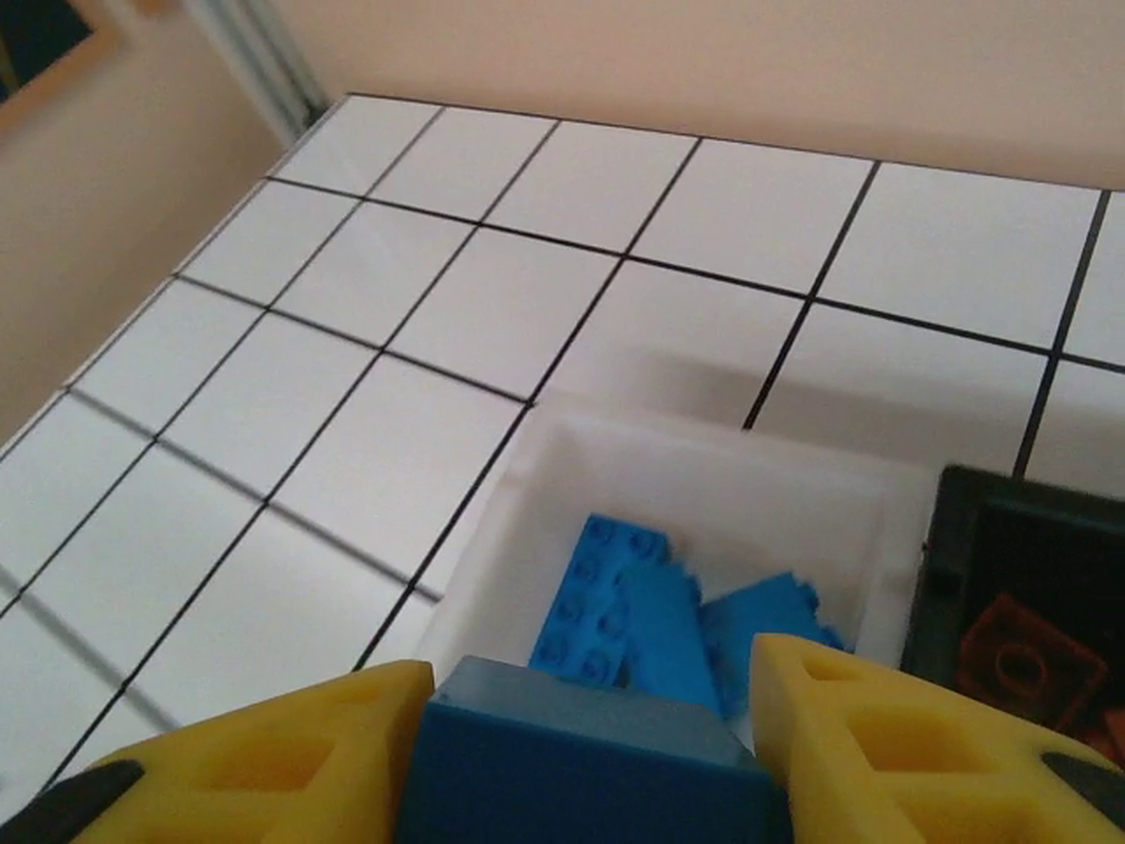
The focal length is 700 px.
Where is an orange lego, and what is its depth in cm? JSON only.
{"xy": [1020, 660], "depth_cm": 20.1}
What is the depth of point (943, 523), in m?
0.17
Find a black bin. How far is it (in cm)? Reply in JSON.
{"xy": [958, 510], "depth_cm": 17.4}
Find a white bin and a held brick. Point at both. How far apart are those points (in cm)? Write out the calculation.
White bin: at (704, 468), depth: about 21.7 cm
Held brick: at (589, 767), depth: about 7.0 cm
Gap across the image: about 4.7 cm
Depth gap = 21.7 - 7.0 = 14.7 cm
Distance = sqrt(gap across the image^2 + depth gap^2) = sqrt(4.7^2 + 14.7^2) = 15.4 cm
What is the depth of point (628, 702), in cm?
9.4
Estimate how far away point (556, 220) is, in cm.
39.9
